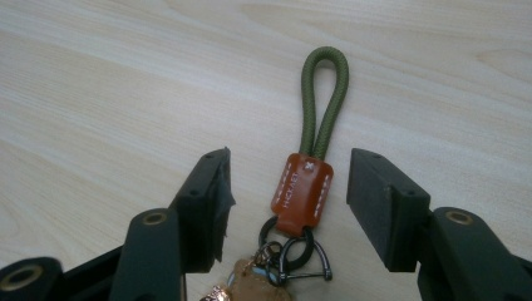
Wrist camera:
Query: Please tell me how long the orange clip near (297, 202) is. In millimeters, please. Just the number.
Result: 40
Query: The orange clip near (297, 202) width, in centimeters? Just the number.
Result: 2.4
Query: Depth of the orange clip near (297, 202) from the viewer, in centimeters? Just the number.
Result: 13.5
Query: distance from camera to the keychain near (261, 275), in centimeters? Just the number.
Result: 13.5
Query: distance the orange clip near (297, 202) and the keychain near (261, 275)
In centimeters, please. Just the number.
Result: 4.1
